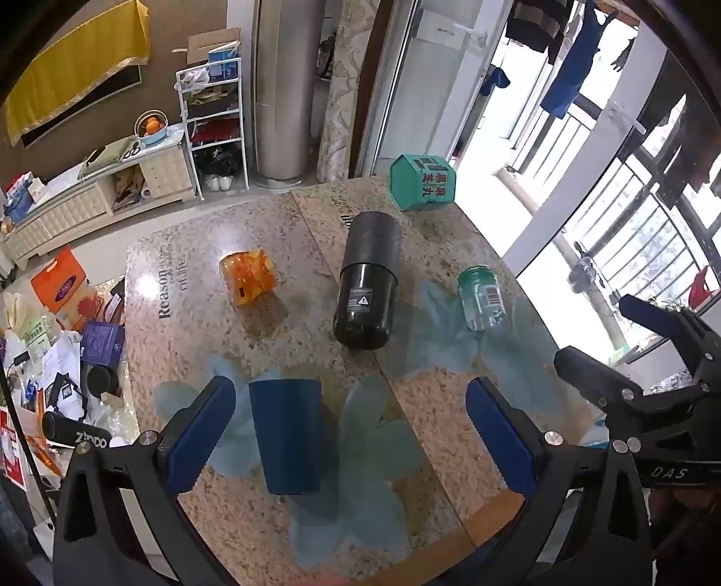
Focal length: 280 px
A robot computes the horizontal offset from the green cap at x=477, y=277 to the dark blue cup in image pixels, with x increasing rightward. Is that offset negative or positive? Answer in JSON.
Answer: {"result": "negative"}
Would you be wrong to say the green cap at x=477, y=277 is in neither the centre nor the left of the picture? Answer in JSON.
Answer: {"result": "no"}
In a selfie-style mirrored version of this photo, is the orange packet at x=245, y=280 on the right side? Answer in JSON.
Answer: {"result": "yes"}
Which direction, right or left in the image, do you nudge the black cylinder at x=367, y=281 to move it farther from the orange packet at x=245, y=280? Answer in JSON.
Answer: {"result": "right"}
